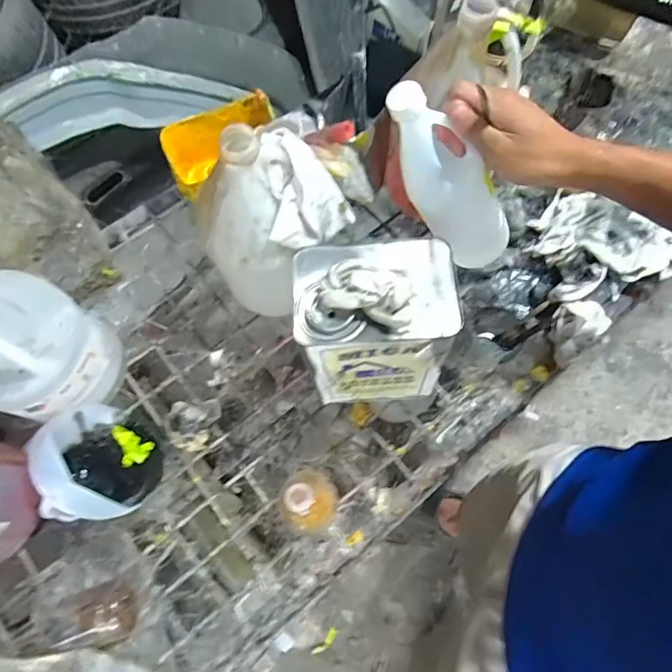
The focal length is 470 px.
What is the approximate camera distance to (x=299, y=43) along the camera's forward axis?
1.31 m

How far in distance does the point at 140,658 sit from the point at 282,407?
335 mm

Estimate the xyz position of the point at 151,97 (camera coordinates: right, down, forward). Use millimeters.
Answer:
(-441, -569, 1122)

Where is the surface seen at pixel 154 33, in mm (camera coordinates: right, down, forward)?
(-427, -709, 1102)

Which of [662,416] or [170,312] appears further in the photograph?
[662,416]

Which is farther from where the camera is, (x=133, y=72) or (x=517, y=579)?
(x=133, y=72)

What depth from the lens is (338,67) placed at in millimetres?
1373

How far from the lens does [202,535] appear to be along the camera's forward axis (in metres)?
0.61

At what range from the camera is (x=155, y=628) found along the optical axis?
56.8 centimetres

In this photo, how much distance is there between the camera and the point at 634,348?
4.528ft

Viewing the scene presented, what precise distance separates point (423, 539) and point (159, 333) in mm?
908

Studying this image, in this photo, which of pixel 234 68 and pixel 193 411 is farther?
pixel 234 68

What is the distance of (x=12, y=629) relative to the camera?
56.2cm

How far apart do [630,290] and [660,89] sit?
421 mm

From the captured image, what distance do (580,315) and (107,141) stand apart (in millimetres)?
1208

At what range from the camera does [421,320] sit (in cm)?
44.0

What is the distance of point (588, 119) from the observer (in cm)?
71.4

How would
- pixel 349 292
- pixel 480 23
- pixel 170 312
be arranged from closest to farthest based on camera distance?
pixel 349 292 < pixel 480 23 < pixel 170 312

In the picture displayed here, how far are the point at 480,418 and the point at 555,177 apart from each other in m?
0.33

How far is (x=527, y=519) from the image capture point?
1.724ft

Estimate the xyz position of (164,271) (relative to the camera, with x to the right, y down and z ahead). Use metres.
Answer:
(-0.264, -0.099, 0.723)

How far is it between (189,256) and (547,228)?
1.770ft

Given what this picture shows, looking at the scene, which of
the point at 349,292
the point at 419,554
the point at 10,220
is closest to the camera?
the point at 349,292
